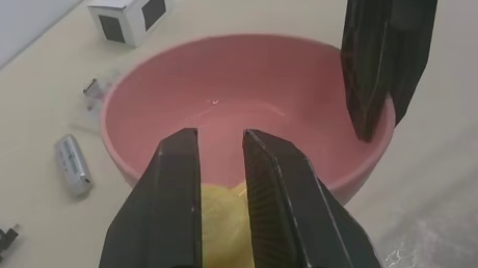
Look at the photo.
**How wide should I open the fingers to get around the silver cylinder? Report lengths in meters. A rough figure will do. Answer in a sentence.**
I'd put it at 0.03 meters.

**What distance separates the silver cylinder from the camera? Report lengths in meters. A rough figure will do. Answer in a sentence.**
It's roughly 0.38 meters from the lens.

